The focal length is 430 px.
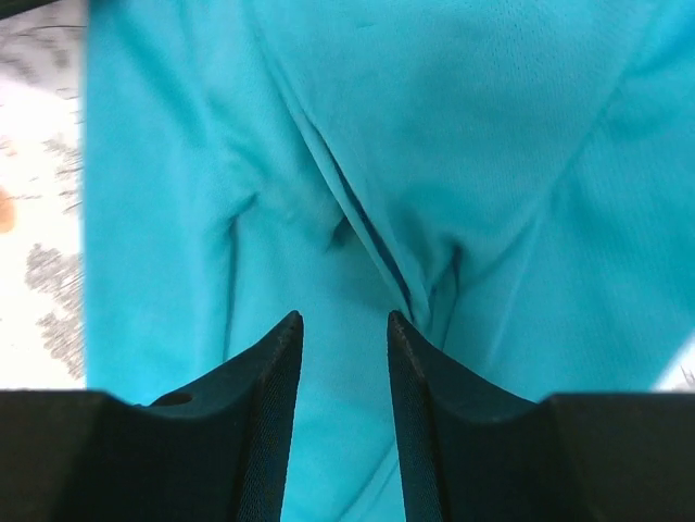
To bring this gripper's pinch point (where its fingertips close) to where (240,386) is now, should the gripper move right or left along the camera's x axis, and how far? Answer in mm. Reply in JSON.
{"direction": "left", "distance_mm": 19}

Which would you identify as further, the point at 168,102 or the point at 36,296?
the point at 36,296

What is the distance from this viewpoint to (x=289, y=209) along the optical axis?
0.566 ft

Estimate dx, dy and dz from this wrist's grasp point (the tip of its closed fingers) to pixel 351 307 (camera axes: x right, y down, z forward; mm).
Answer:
(3, -2, 31)

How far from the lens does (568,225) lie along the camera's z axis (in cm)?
14.0

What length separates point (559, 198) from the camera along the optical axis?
13.7 cm

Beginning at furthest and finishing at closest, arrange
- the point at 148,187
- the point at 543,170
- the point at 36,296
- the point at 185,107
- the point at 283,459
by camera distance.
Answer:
1. the point at 36,296
2. the point at 148,187
3. the point at 185,107
4. the point at 543,170
5. the point at 283,459

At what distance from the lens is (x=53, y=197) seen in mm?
230

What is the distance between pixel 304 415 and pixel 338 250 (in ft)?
0.289

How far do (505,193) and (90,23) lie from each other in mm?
192

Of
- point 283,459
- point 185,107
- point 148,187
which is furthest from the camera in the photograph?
point 148,187

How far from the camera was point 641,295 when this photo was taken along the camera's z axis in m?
0.136

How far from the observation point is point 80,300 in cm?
24.7

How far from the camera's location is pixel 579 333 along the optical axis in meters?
0.149

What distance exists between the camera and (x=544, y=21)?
120mm

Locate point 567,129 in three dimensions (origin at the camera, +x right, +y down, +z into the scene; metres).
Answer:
(0.067, -0.041, 0.128)

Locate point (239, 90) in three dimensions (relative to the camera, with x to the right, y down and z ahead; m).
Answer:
(-0.041, -0.066, 0.161)

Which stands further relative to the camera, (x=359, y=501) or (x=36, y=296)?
(x=36, y=296)

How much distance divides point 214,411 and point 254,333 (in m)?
0.142

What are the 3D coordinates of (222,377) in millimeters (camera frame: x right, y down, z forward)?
(-26, 23, 88)

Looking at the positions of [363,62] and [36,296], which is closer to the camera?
[363,62]

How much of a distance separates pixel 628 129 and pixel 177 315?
0.205 metres

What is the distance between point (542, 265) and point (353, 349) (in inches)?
3.33

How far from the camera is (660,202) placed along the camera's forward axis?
4.92 inches

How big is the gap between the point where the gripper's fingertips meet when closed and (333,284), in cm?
3.3

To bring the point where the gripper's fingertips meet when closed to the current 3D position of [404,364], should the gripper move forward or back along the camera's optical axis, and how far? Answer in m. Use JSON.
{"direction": "back", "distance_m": 0.048}

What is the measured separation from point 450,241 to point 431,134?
3.7 centimetres
